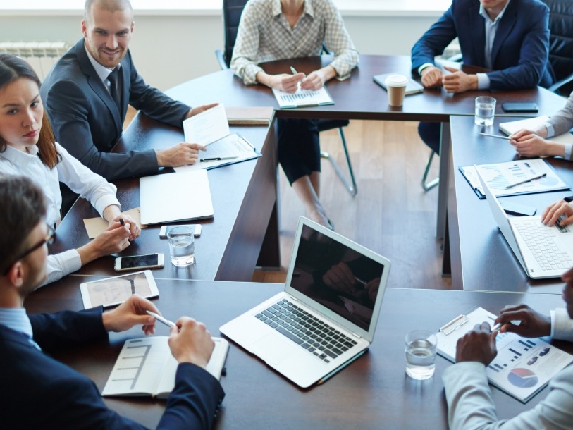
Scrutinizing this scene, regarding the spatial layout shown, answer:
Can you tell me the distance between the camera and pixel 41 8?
4.77m

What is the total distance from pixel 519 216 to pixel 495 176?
28 centimetres

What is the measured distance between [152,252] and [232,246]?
0.27 metres

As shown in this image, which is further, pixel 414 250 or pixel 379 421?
pixel 414 250

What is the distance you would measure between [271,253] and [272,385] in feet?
6.03

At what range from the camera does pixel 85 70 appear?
270 cm

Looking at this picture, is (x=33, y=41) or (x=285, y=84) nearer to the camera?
(x=285, y=84)

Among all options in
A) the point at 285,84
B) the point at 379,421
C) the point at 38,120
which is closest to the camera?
the point at 379,421

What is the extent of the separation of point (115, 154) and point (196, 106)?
0.62 m

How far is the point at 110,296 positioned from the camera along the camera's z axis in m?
1.89

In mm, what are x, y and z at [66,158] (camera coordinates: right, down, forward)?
(-713, -184, 2380)

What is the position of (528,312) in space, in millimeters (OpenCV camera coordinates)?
(572, 230, 1640)

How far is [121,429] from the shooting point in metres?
1.30

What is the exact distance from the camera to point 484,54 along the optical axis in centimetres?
352

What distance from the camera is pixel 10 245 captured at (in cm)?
128

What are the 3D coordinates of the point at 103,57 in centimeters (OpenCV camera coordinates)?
(-68, -59, 273)

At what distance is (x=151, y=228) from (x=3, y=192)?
0.94 m

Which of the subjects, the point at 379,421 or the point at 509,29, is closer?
the point at 379,421

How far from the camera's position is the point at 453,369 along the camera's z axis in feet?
5.01

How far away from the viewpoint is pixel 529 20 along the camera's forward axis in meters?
3.30

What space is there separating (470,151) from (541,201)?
444 millimetres

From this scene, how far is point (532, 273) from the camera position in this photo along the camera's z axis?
189 centimetres

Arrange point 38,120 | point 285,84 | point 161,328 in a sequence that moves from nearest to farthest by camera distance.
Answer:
1. point 161,328
2. point 38,120
3. point 285,84
